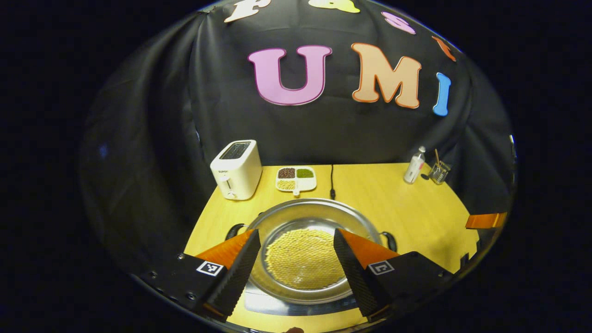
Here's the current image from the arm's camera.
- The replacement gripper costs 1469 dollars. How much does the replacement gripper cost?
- 1469 dollars
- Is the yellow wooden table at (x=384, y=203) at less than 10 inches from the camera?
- no
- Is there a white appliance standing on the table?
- Yes, a white appliance is standing on the left side of the table.
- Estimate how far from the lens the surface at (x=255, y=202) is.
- 18.7 inches
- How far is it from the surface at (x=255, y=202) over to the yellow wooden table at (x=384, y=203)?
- 17.9 inches
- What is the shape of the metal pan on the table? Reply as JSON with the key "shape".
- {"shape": "round"}
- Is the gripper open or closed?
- It is open.
